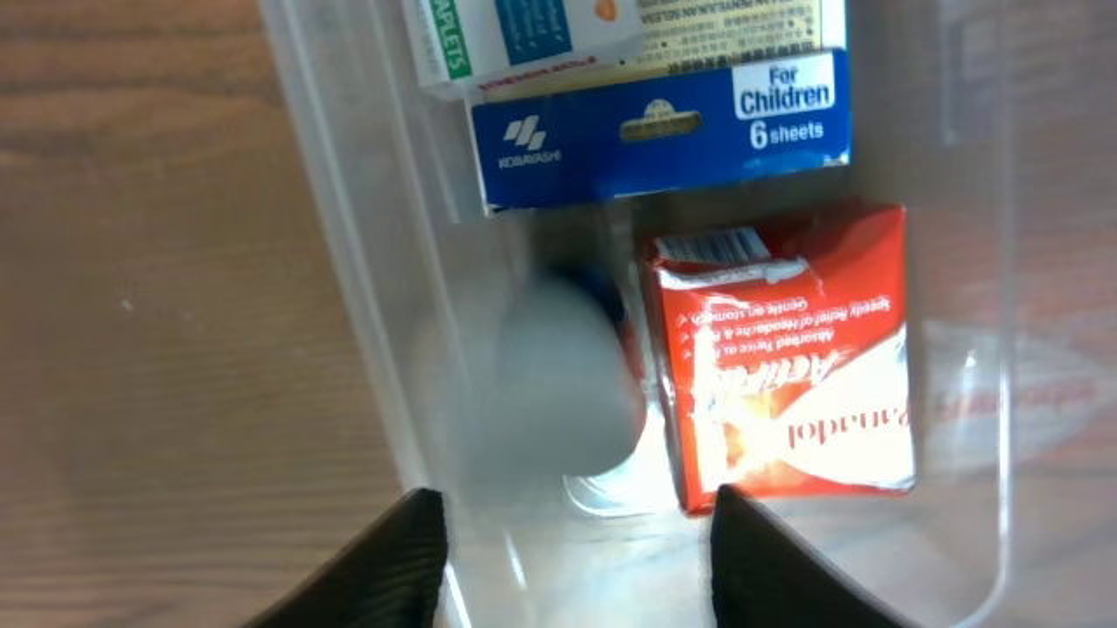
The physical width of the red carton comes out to 0.065 metres.
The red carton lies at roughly 0.146 metres from the camera.
